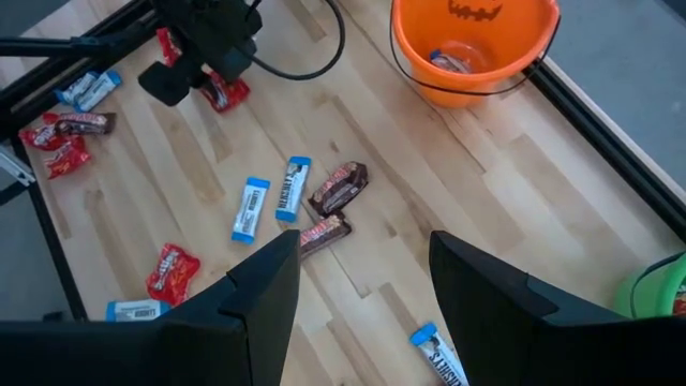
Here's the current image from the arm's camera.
### Compared with the red packet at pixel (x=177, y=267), which side is the green basket at pixel (x=654, y=284) on in the image, left or right?
right

### At a 2 centimeters opening, is the red packet narrow enough for the gripper fingers? Reply YES or NO.
NO

### Would getting the green basket at pixel (x=654, y=284) to the red packet involve moving it closer to the camera or farther from the camera?
farther

